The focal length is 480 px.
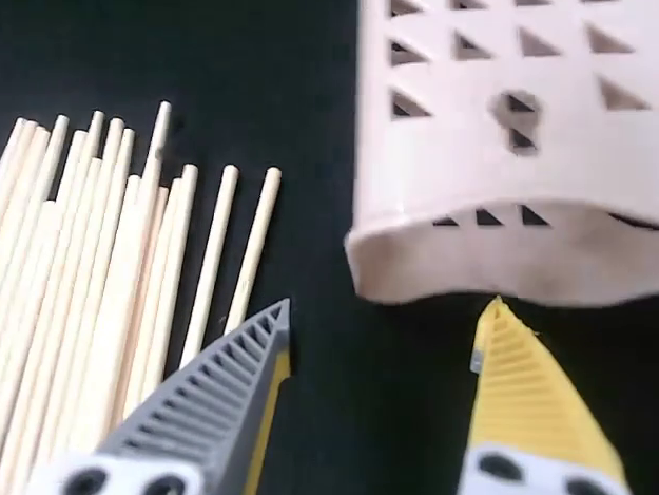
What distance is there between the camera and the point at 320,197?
0.189 m

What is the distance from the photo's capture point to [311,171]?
0.194 metres

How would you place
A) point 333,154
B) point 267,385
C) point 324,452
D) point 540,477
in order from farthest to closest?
point 333,154 → point 324,452 → point 267,385 → point 540,477

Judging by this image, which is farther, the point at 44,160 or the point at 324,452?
the point at 44,160

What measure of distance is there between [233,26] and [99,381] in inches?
6.39

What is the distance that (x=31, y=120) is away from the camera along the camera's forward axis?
21.5cm

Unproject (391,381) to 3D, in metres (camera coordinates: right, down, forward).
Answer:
(0.021, 0.045, 0.163)

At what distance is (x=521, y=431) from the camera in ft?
0.289

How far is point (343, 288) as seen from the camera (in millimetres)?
175

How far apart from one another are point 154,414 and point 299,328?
87mm

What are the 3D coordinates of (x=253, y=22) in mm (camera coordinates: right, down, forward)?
(-35, -104, 221)

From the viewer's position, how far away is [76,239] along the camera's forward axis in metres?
0.191

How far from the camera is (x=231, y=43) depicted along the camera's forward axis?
21.8 cm

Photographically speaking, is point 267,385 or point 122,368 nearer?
point 267,385

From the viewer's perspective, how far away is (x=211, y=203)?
193 mm

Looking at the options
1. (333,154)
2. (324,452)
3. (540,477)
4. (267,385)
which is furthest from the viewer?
(333,154)

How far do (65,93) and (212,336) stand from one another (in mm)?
137

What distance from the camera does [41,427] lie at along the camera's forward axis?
0.553 ft

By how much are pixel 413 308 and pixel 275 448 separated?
66mm

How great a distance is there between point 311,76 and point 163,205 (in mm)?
84

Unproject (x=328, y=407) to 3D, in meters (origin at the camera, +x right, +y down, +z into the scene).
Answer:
(0.000, 0.054, 0.162)

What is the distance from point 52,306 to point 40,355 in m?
0.018

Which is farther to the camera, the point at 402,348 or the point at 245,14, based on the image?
the point at 245,14
